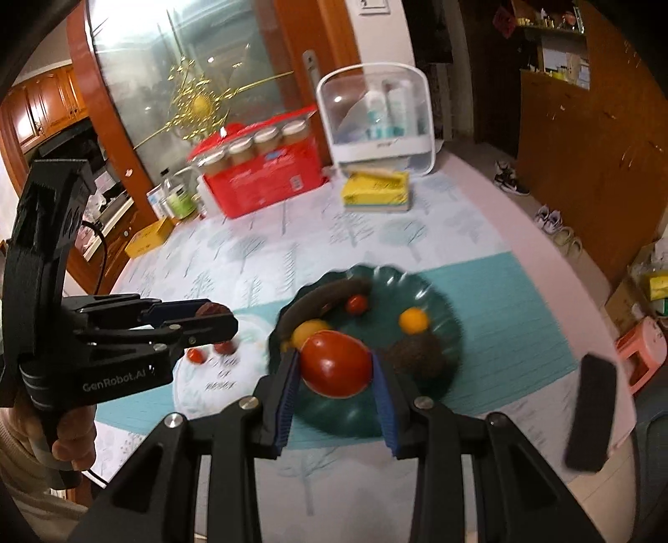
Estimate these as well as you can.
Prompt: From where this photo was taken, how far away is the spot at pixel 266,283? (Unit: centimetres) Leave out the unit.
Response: 43.7

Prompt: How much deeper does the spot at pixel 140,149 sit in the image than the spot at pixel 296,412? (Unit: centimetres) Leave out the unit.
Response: 33.5

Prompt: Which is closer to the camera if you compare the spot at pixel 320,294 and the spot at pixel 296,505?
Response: spot at pixel 296,505

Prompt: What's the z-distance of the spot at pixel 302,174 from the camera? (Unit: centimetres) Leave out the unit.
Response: 59.1

